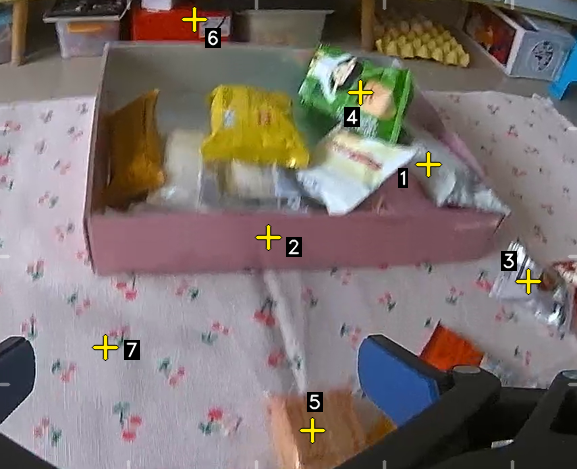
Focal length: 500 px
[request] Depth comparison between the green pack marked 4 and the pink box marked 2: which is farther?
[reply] green pack
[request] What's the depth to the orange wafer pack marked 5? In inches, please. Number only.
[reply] 8.0
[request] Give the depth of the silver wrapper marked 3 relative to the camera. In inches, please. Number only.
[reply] 11.8
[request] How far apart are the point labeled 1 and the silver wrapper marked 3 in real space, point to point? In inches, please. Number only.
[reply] 4.0
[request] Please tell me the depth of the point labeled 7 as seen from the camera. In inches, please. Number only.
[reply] 9.2
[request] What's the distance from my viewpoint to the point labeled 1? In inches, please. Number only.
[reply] 12.6
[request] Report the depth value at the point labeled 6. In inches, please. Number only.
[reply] 40.9
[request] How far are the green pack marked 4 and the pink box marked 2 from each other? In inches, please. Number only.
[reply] 5.6
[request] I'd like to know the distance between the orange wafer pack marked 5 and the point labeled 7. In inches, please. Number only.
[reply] 4.3
